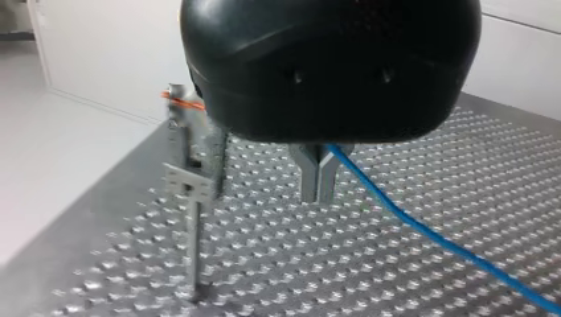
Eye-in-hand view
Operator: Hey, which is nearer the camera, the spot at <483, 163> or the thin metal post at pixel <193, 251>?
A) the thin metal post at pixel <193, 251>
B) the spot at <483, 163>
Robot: A)
